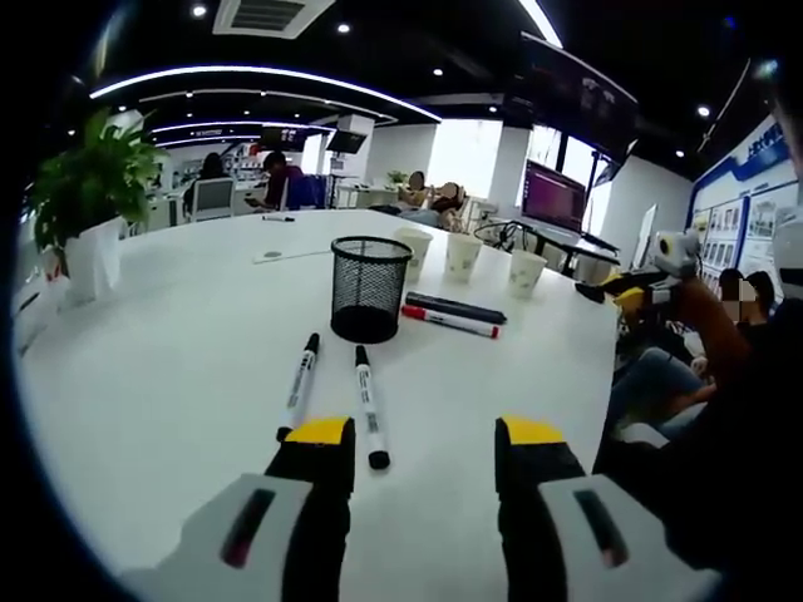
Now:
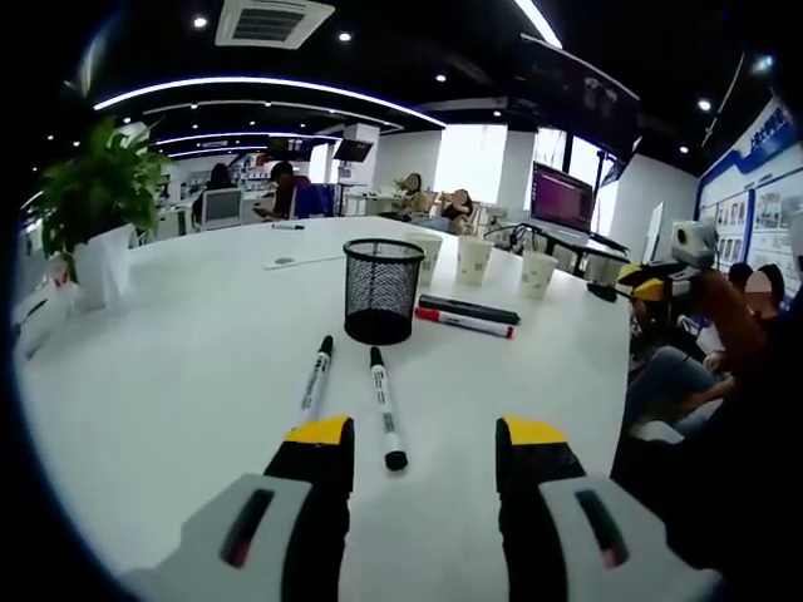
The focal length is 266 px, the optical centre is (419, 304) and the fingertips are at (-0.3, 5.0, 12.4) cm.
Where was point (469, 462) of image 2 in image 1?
[455, 462]
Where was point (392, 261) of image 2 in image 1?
[379, 261]
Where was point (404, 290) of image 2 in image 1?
[391, 289]
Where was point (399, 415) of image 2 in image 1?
[383, 415]
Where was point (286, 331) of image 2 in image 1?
[273, 327]
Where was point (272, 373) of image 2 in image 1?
[260, 370]
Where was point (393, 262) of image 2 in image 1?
[380, 262]
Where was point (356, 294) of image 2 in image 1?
[343, 292]
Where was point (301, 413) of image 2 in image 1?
[288, 411]
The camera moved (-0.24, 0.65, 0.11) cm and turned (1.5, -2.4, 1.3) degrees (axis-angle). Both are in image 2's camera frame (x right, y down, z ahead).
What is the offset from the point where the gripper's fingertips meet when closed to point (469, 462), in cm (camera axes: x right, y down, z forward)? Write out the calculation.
In image 1: (455, 462)
Lens distortion: large, but it mostly cancels out here
Without the rotation = (455, 462) rotated by (-1.5, 2.4, -1.3) degrees = (471, 472)
Parallax in y = 472 − 462 = 10 px
Pixels from centre = 472 − 304 = 168 px
Depth = (focal length × move down − pixels from centre × move ahead) ÷ parallax = (266 × 0.65 − 168 × 0.11) ÷ 10 = (172.9 − 18.48) ÷ 10 = 154.42 ÷ 10 = 15.4 cm
Right of the camera ≈ 3.4 cm
Down from the camera ≈ 10.6 cm
Offset = (right, down, depth) − fingertips = (3.4, 10.6, 15.4) − (-0.3, 5.0, 12.4) = (3.7, 5.6, 3.0) cm
Is that point where the fingertips would close? no
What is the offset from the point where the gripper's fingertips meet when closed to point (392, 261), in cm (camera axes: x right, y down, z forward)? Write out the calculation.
In image 1: (379, 261)
Lens distortion: small
Without the rotation = (379, 261) rotated by (-1.5, 2.4, -1.3) degrees = (390, 269)
Parallax in y = 269 − 261 = 8 px, too small to triangulate
Depth by eye ≈ 24.3 cm
Right of the camera ≈ -2.6 cm
Down from the camera ≈ -4.0 cm
Offset = (right, down, depth) − fingertips = (-2.6, -4.0, 24.3) − (-0.3, 5.0, 12.4) = (-2.3, -9.0, 11.9) cm
Is that point where the fingertips would close? no
